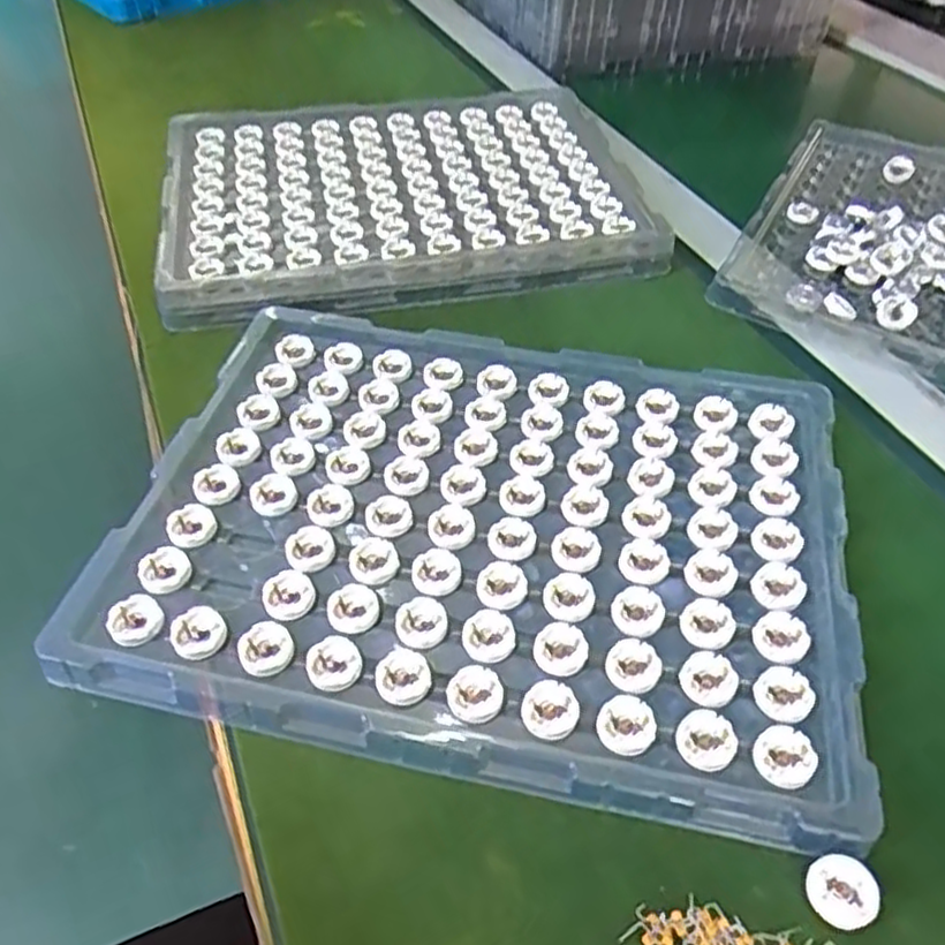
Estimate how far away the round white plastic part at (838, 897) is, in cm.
28.7
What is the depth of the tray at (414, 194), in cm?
60.5
